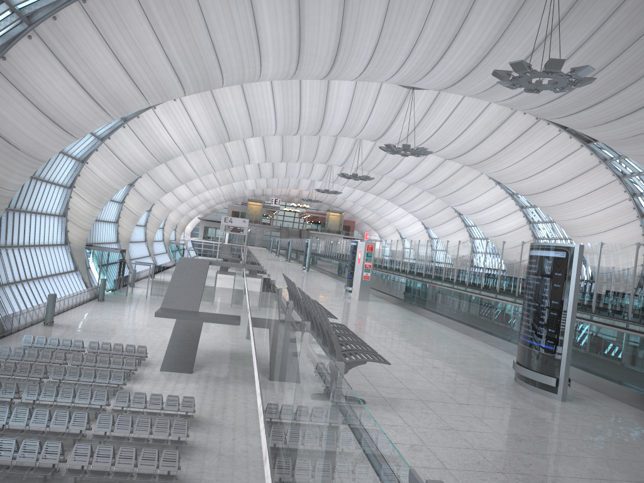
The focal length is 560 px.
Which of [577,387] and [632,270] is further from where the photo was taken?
[632,270]

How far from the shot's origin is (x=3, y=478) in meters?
13.4

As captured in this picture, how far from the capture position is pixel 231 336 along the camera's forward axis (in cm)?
3648

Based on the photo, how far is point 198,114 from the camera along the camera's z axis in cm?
4270

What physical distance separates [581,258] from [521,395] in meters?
1.78

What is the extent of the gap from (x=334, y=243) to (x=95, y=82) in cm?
1943

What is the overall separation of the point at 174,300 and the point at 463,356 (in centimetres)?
1912

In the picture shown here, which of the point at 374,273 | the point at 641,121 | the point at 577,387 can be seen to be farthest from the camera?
the point at 641,121

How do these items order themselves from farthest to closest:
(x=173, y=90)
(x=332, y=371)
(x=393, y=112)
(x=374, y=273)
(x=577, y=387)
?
(x=393, y=112)
(x=173, y=90)
(x=374, y=273)
(x=577, y=387)
(x=332, y=371)

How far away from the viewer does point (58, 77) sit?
2485 centimetres

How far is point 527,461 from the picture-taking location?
4.36 m

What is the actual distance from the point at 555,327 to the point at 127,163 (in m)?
42.5

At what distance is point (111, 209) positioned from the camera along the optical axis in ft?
190

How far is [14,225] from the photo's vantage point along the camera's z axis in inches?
1363

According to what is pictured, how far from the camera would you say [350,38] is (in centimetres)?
2744

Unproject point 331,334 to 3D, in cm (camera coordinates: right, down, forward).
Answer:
(10, 92, 554)

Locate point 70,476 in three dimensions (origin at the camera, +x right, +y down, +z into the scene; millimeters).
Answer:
(-5920, 5521, 13108)

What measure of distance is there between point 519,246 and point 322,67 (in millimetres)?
20156

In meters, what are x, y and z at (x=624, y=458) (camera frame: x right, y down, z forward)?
(2.57, 1.85, 4.74)

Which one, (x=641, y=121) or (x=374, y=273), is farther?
(x=641, y=121)

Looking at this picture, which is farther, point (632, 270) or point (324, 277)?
point (324, 277)

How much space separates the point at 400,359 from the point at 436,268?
36.4 feet

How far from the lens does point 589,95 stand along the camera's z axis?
3069 cm
